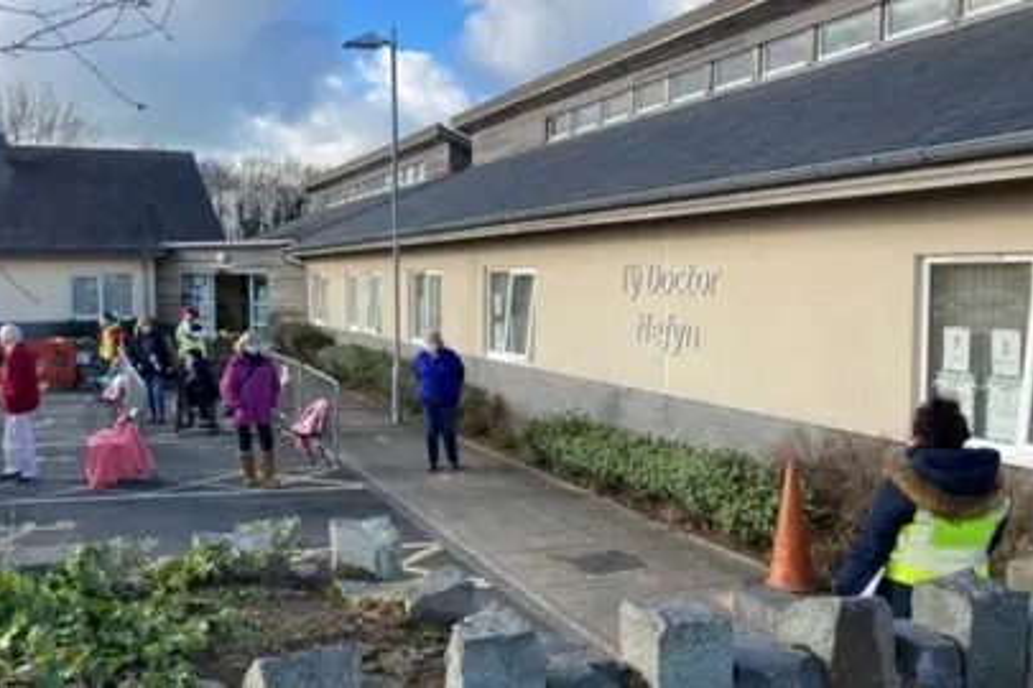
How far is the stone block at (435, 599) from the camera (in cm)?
386.9
